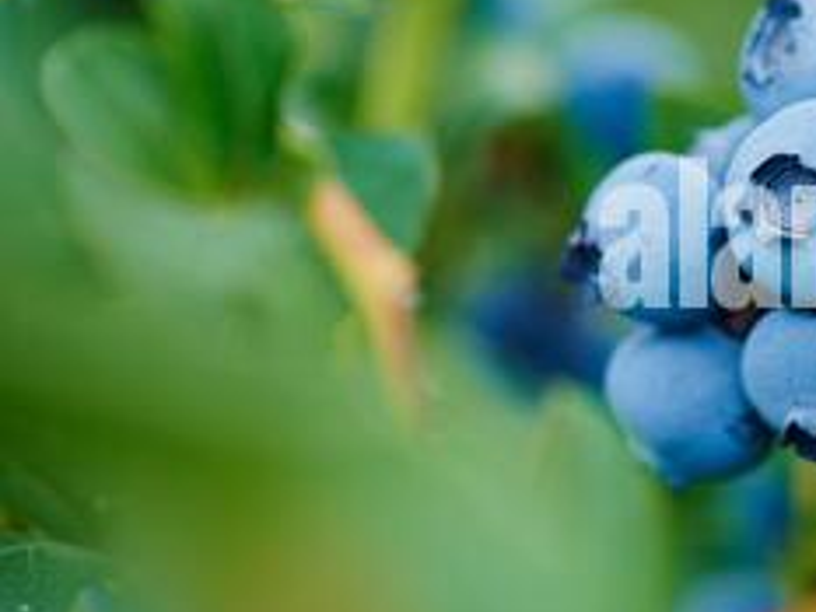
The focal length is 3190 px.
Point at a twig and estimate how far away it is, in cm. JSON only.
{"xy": [372, 285], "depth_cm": 28.4}
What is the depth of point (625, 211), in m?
0.237
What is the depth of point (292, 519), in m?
0.183
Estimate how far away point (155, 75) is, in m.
0.277
